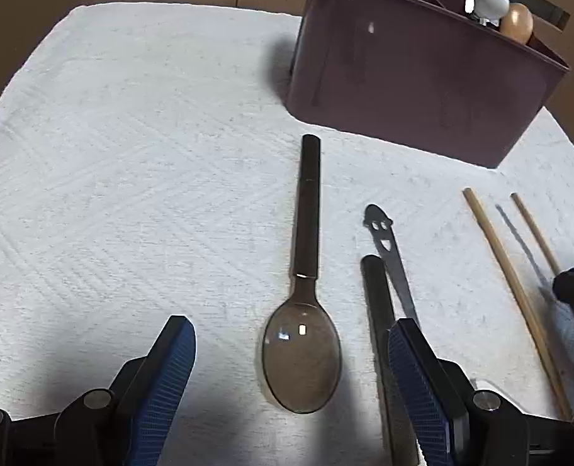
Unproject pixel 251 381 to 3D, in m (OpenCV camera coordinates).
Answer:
(-0.014, 0.060, 0.147)

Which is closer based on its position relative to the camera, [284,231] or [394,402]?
[394,402]

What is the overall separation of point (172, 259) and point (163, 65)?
17.4cm

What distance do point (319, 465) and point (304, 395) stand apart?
0.029 metres

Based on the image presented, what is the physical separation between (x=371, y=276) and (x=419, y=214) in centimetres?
6.2

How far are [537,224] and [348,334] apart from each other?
187 mm

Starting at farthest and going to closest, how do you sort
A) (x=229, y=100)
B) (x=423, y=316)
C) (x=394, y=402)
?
(x=229, y=100), (x=423, y=316), (x=394, y=402)

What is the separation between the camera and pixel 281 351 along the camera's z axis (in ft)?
0.485

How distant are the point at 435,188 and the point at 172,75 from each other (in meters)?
0.203

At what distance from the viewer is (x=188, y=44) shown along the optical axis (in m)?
0.292

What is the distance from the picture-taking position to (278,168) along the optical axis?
222 millimetres

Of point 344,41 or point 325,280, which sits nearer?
point 325,280

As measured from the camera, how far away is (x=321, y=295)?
0.177m

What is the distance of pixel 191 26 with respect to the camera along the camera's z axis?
1.042 ft

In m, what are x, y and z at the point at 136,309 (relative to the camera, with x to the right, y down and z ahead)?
(-0.064, 0.033, 0.154)

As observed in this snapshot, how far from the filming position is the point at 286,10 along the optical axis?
383 millimetres

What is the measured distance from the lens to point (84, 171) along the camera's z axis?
7.50 inches

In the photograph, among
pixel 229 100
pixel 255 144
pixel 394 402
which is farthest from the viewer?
pixel 229 100

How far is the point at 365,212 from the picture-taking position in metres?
0.215

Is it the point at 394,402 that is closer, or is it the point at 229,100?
the point at 394,402

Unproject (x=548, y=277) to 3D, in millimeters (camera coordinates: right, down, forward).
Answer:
(176, 31, 217)

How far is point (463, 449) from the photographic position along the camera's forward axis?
0.064m

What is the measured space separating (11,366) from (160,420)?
0.094 meters
